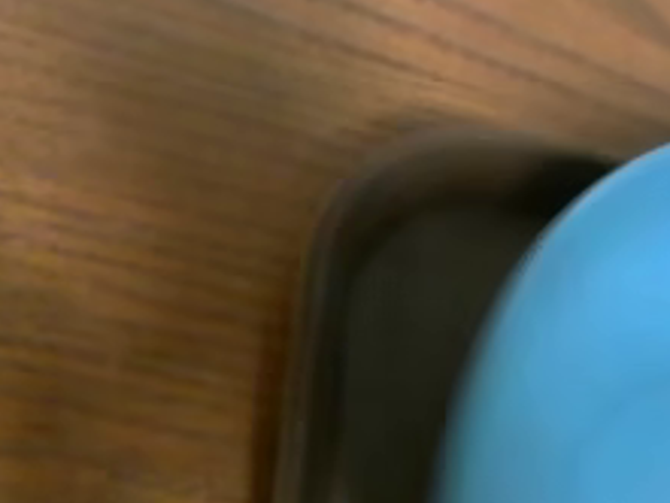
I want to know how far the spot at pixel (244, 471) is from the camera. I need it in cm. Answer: Its depth is about 20cm.
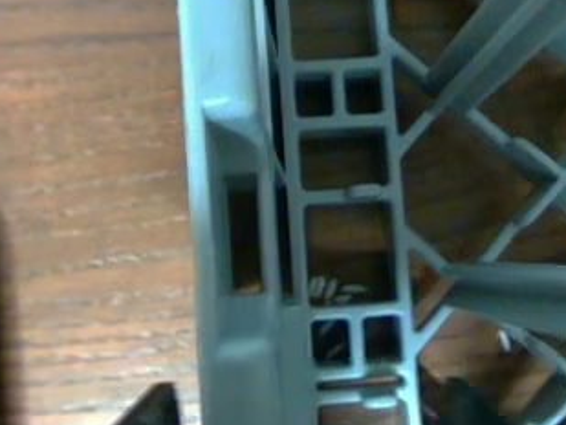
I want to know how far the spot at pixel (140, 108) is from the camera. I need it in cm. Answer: Its depth is about 18cm.
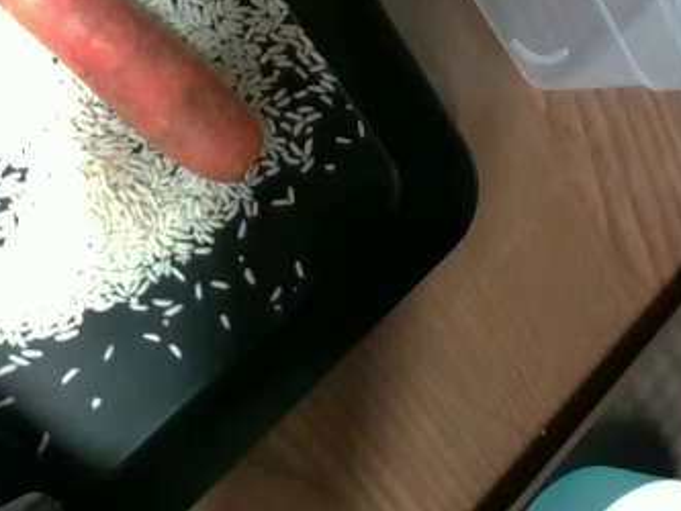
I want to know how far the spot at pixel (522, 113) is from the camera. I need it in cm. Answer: Its depth is about 29cm.
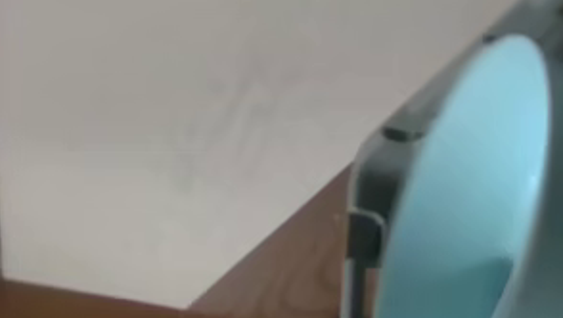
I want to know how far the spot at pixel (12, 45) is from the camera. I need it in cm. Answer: Its depth is about 53cm.
